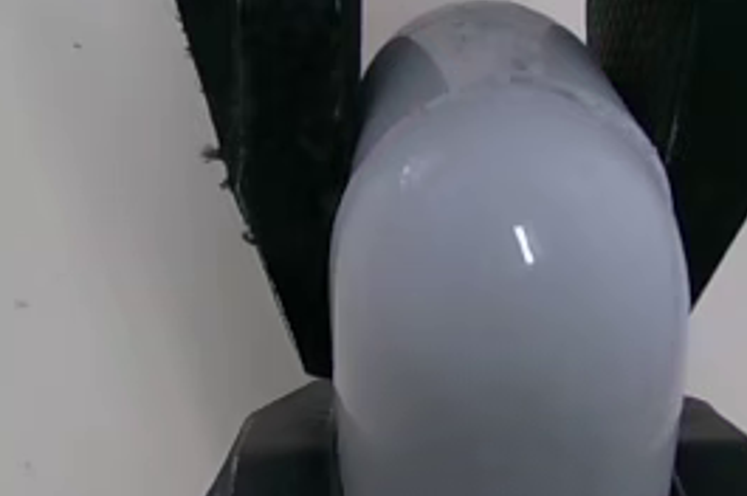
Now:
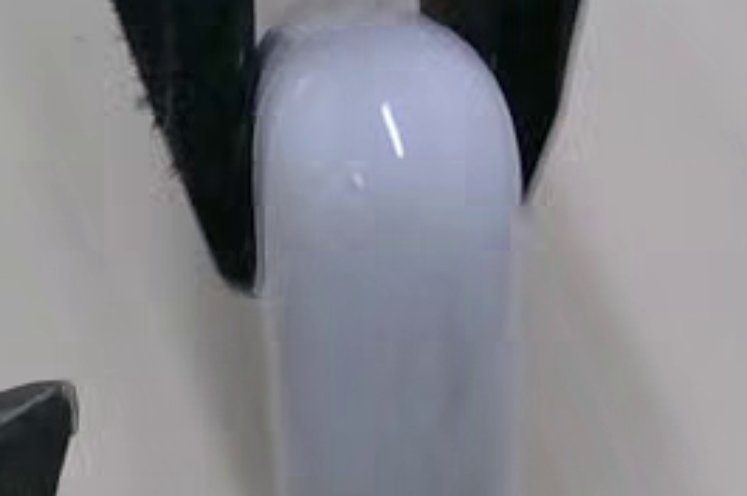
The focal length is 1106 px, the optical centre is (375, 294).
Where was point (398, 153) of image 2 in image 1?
moved
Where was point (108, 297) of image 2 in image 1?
[113, 313]
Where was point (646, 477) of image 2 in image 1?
out of view
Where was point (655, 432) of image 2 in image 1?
hidden
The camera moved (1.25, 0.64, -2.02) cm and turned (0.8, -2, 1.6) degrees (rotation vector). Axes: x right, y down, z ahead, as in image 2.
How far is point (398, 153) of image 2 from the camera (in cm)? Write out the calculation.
Same point in image 1: it moved, so can't triangulate
Depth: about 8.7 cm
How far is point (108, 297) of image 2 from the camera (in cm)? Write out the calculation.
Same point in image 1: (113, 313)
Lens distortion: small
Corrected for the turn = (113, 313) rotated by (-0.8, 2, -1.6) degrees = (154, 335)
Shift in x = 154 - 108 = 46 px
Pixels from centre = 154 - 375 = -221 px
Depth = (focal length * move right - pixels from centre * move ahead) / shift = (1106 * 1.25 - (-221) * (-2.02)) / 46 = (1382.5 - 446.42) / 46 = 936.08 / 46 = 20.3 cm
